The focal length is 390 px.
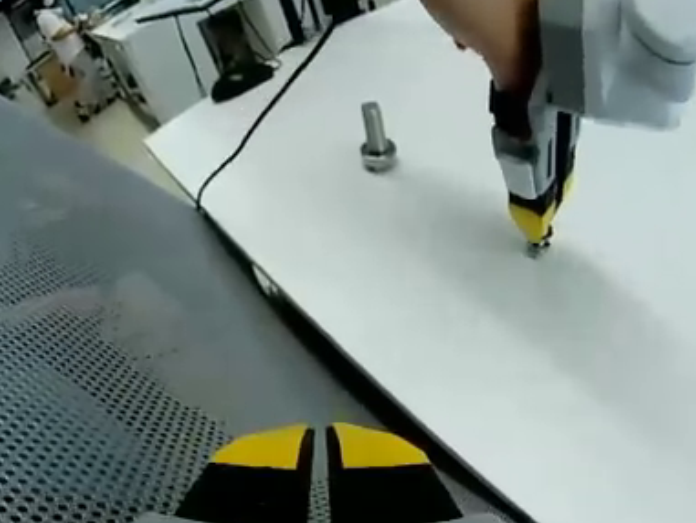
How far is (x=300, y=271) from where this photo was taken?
1.053 ft

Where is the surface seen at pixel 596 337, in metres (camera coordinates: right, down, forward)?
(0.181, 0.054, 0.233)

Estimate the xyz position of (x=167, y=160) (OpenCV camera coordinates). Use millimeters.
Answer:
(-257, -147, 497)

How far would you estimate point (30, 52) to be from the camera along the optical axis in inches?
108.32

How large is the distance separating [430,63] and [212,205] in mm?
377

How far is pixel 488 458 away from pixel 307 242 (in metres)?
0.229

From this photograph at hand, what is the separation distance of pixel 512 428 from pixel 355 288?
15.7 cm

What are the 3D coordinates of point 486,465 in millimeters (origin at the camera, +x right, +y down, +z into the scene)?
(87, 122, 200)

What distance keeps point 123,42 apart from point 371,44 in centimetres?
186.8

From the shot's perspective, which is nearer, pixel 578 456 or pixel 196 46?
pixel 578 456

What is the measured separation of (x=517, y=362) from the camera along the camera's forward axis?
0.237 meters

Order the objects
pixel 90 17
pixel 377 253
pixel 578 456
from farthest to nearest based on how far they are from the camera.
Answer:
pixel 90 17
pixel 377 253
pixel 578 456

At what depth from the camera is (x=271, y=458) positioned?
0.090m

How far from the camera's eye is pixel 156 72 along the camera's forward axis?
74.26 inches

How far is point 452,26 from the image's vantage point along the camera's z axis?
5.80 inches

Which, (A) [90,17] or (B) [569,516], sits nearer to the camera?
(B) [569,516]

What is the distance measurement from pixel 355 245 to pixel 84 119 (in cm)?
386.2

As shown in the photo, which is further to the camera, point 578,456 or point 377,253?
point 377,253

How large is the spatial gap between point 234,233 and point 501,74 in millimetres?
286

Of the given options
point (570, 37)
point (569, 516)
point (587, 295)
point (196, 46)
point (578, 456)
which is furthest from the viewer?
point (196, 46)

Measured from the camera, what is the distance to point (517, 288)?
271mm

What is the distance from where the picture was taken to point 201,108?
58.0 centimetres

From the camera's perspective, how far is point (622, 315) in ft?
0.775
